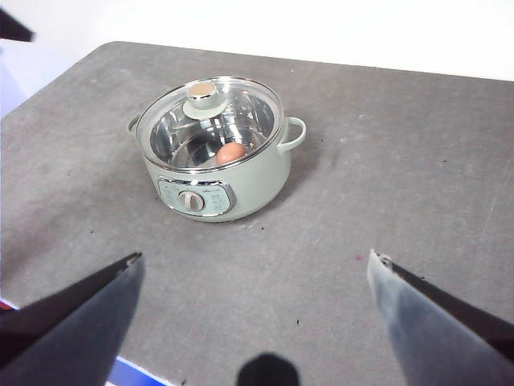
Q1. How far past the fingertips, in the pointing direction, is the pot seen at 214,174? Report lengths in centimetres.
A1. About 36.3 centimetres along the axis.

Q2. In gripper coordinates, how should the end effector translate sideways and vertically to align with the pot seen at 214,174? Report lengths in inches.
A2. Move 2.7 inches to the left and 3.4 inches down.

